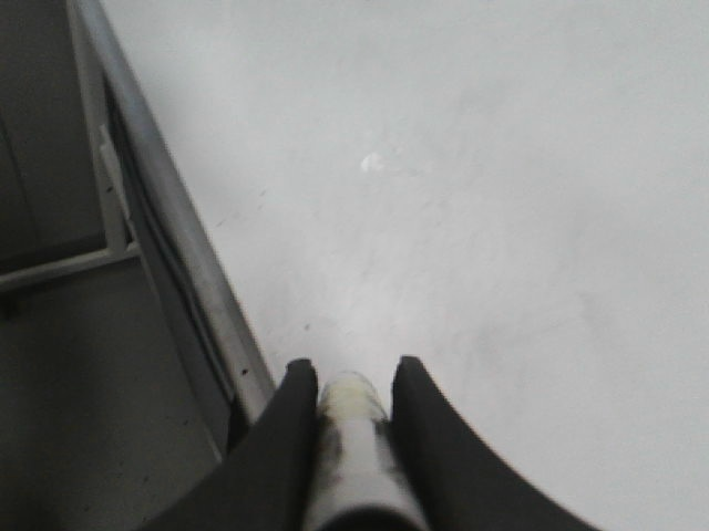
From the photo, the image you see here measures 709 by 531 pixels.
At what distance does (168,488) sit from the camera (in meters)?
1.038

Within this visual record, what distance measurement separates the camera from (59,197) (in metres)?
1.018

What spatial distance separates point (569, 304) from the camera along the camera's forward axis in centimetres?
21.7

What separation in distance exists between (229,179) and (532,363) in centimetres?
19.7

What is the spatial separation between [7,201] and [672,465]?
43.30 inches

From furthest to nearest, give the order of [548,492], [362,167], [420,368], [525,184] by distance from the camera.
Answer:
1. [362,167]
2. [525,184]
3. [548,492]
4. [420,368]

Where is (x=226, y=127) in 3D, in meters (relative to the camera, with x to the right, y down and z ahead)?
(-0.081, -0.077, 0.331)

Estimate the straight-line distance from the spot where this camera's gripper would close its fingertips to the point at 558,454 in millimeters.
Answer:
124

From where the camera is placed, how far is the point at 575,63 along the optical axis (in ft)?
0.795

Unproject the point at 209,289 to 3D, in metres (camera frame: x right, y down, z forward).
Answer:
(-0.082, 0.020, 0.301)

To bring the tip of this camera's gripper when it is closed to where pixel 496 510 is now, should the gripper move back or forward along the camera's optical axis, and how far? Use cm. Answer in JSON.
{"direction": "back", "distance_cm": 5.4}

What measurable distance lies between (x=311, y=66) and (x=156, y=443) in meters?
0.973

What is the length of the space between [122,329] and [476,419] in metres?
1.118

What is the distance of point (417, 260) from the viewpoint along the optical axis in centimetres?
25.2

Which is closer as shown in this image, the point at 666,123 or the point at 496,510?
the point at 496,510

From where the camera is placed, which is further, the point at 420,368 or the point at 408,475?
the point at 420,368

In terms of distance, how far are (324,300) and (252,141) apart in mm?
112

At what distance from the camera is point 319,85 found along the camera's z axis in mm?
307

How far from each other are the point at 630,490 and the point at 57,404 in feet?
3.912

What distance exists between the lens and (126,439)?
108.2 centimetres

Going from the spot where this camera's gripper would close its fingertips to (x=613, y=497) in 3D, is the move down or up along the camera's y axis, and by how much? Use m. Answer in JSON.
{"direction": "down", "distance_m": 0.055}

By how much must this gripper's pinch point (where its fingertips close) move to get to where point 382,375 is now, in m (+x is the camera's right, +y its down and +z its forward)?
(0.010, 0.023, 0.128)

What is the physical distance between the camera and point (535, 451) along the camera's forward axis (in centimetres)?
21.0

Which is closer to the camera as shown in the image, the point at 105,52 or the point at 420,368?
the point at 420,368

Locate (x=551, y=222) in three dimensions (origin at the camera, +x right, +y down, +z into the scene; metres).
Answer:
(0.081, -0.013, 0.229)

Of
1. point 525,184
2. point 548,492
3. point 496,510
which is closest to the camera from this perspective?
point 496,510

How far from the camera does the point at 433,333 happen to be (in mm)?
240
